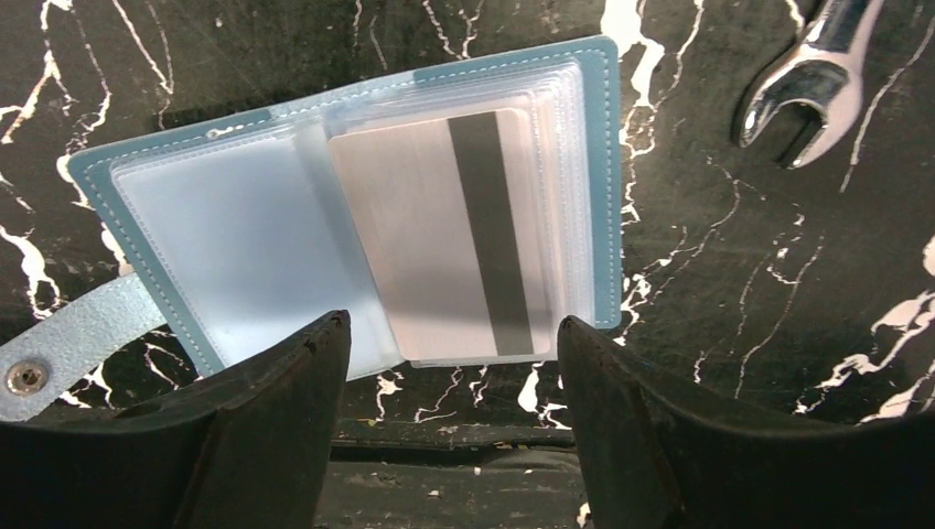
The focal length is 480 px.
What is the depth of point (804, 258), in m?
0.179
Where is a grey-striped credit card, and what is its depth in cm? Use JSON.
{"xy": [437, 175], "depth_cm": 13.3}
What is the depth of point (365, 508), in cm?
26.5
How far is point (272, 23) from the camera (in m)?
0.132
